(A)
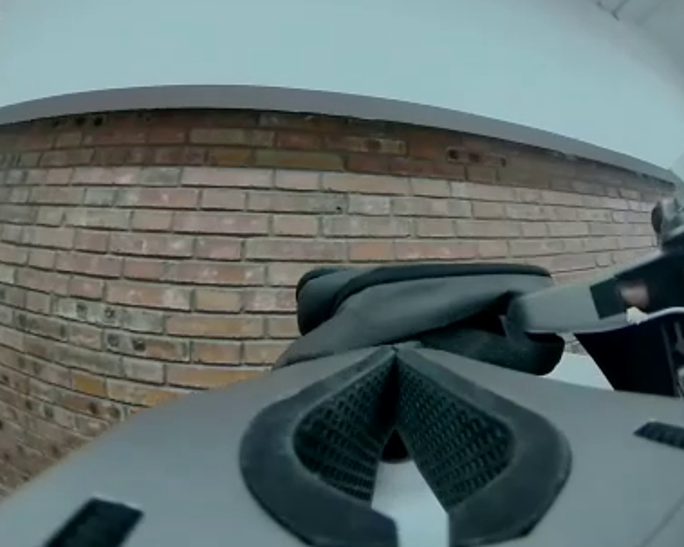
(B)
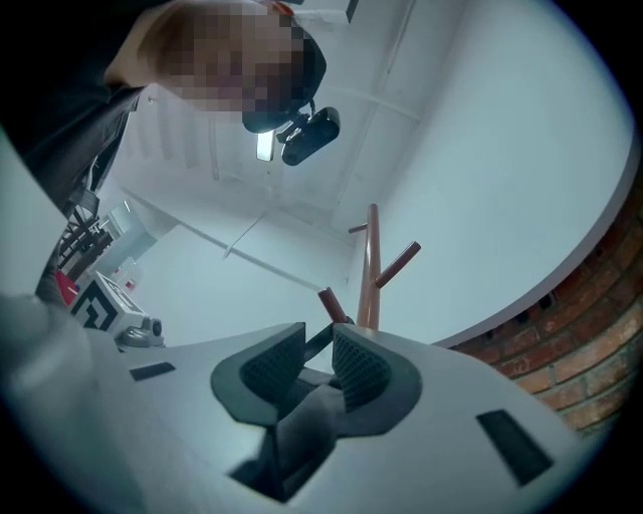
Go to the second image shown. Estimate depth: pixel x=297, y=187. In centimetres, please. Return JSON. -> {"estimate_cm": 207.1}
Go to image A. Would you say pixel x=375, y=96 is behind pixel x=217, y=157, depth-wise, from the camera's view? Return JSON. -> {"estimate": false}
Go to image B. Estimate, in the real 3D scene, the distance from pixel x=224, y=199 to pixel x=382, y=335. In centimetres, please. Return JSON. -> {"estimate_cm": 278.5}
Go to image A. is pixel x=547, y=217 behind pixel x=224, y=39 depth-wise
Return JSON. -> {"estimate": true}
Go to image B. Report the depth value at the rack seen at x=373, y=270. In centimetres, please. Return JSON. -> {"estimate_cm": 24.6}
